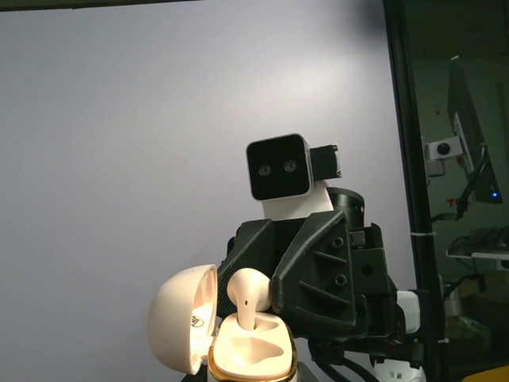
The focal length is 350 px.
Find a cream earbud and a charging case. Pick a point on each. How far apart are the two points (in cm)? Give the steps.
Cream earbud: pixel (248, 282), depth ≈ 12.3 cm
Charging case: pixel (180, 322), depth ≈ 9.0 cm
Difference in the image plane ≈ 1.8 cm
Depth difference = 12.3 − 9.0 = 3.3 cm
Distance = √(difference in the image plane² + depth difference²) = √(1.8² + 3.3²) = 3.8 cm
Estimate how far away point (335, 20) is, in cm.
71.7
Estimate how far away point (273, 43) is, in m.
0.705
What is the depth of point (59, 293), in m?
0.635
